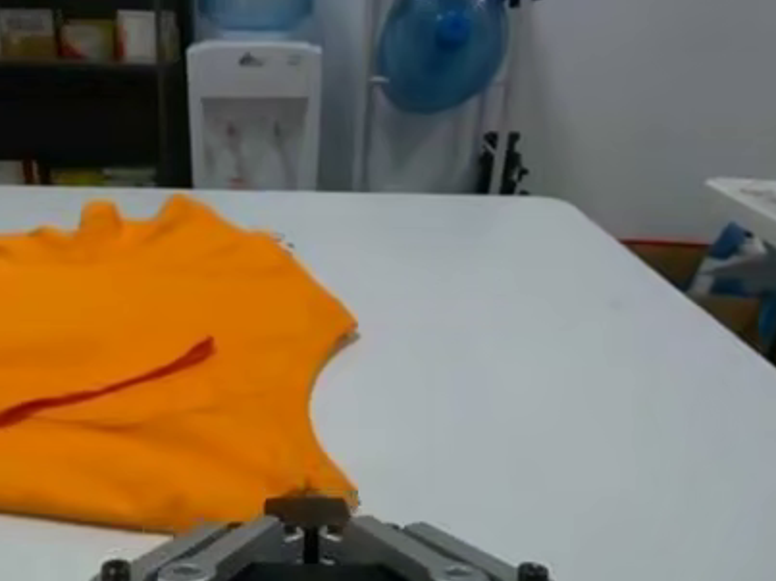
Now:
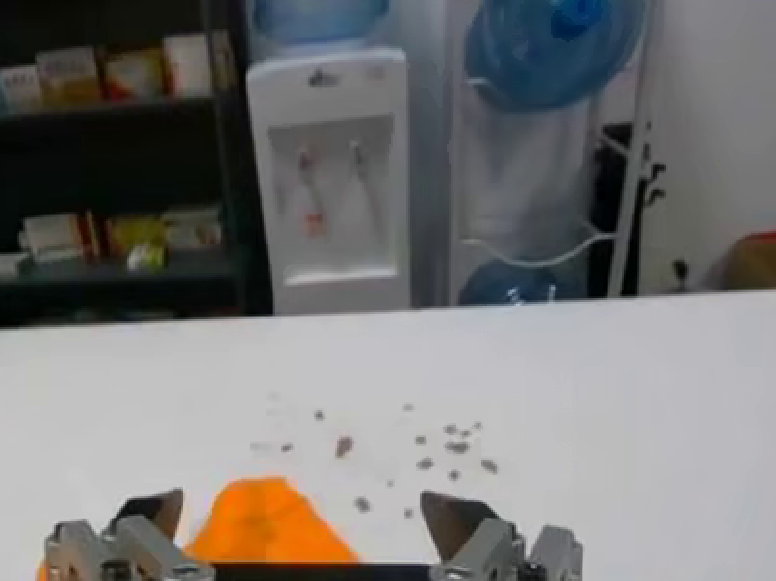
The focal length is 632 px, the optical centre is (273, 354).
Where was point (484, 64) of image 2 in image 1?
[384, 66]
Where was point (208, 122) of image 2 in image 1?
[152, 88]
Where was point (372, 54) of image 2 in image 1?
[294, 45]
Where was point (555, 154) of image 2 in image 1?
[447, 154]
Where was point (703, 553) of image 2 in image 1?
[381, 274]
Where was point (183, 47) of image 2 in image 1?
[134, 19]
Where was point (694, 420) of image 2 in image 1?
[410, 238]
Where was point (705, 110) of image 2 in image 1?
[567, 131]
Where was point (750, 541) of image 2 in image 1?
[406, 272]
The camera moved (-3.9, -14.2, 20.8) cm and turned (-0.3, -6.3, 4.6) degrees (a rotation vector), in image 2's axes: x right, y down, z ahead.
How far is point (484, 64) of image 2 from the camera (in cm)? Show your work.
Match in image 1: (384, 66)
Lens distortion: small
With the camera's turn undone = (384, 66) rotated by (0.3, 6.3, -4.6) degrees = (433, 44)
Disparity in x = 433 - 484 = -51 px
Pixels from centre = 433 - 273 = 160 px
Depth = (focal length * move right - pixels from centre * move ahead) / disparity = (632 * (-3.9) - 160 * 20.8) / (-51) = (-2464.8 - 3328) / (-51) = -5792.8 / (-51) = 113.6 cm
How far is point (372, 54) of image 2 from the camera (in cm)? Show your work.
Match in image 1: (294, 45)
Lens distortion: small
With the camera's turn undone = (294, 45) rotated by (0.3, 6.3, -4.6) degrees = (339, 35)
Disparity in x = 339 - 372 = -33 px
Pixels from centre = 339 - 273 = 66 px
Depth = (focal length * move right - pixels from centre * move ahead) / disparity = (632 * (-3.9) - 66 * 20.8) / (-33) = (-2464.8 - 1372.8) / (-33) = -3837.6 / (-33) = 116.3 cm
